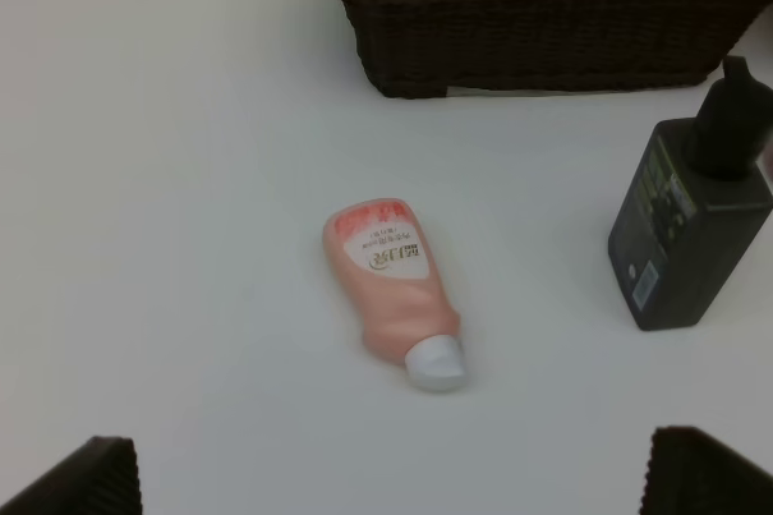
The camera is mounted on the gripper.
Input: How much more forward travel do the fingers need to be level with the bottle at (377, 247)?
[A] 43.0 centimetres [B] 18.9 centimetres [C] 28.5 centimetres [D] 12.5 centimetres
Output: C
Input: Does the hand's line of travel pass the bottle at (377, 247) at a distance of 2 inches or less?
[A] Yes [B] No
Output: B
